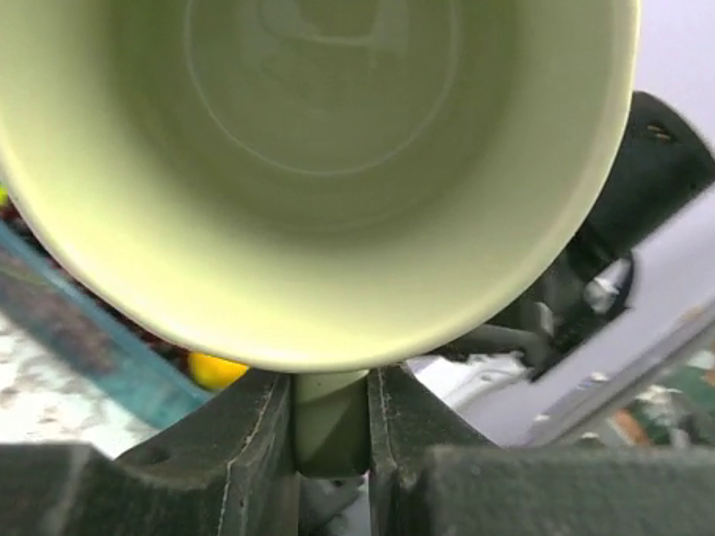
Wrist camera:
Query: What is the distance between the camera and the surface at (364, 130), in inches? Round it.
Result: 6 in
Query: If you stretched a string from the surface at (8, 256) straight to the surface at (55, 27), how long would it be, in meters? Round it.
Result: 0.51 m
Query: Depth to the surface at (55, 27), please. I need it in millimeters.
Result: 95 mm
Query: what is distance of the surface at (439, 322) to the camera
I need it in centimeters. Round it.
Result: 10 cm
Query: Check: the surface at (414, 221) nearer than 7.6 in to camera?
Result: Yes
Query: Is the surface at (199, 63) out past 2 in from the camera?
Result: Yes
